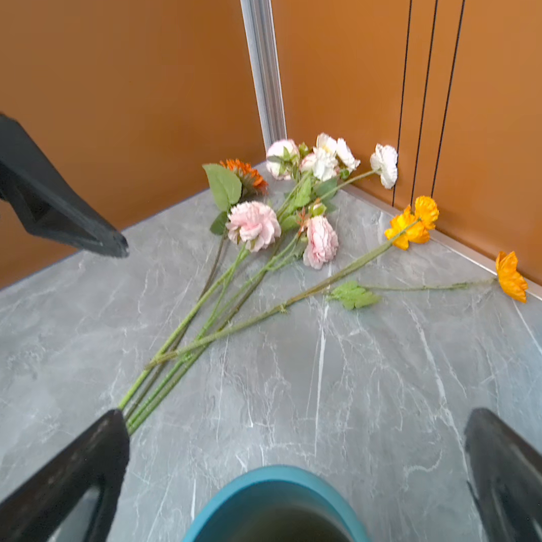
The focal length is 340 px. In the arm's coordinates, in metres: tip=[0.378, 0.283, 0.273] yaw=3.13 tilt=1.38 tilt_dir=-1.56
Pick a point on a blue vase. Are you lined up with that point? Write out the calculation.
Blue vase: at (299, 501)
Where the gripper would land if lowered straight down: (304, 488)
Error right in the picture ≈ -0.003 m
Error up in the picture ≈ 0.004 m
Picture right, in the arm's axes = (cos(yaw), sin(yaw)) = (cos(3.13), sin(3.13)) = (-1.000, 0.012)
Picture up, in the arm's axes = (-sin(yaw), cos(yaw)) = (-0.012, -1.000)
Move = error right · picture right + error up · picture up = -0.003 · (-1.000, 0.012) + 0.004 · (-0.012, -1.000) = (0.003, -0.004) m
New position = tip + move = (0.378, 0.283) + (0.003, -0.004) = (0.381, 0.279) m
Distance to move = √(0.003² + (-0.004)²) = 0.005 m
Lined up (within 0.02 m)? 0.005 < 0.02, so yes
